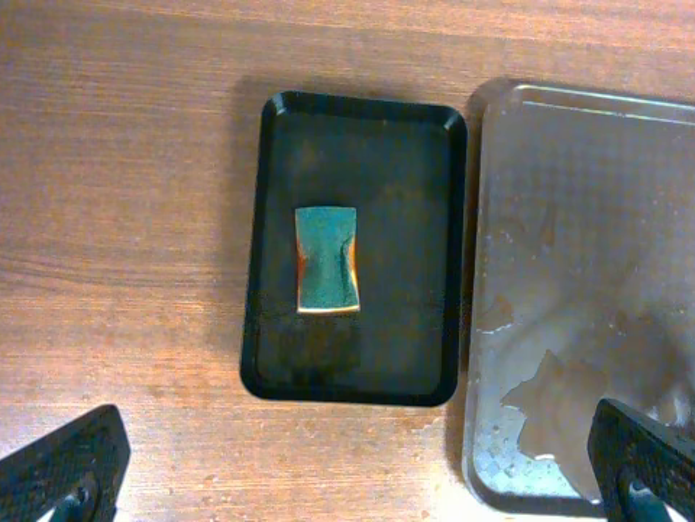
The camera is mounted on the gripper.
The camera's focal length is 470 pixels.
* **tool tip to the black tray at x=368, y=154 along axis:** 39 centimetres.
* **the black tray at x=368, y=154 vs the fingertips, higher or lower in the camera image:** Higher.
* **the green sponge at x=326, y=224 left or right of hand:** Left.
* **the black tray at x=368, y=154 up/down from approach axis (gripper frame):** 4 centimetres down.
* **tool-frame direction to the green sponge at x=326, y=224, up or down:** Down.
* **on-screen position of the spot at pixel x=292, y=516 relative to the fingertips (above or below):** Below.
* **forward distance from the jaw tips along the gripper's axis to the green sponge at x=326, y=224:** 32 centimetres.
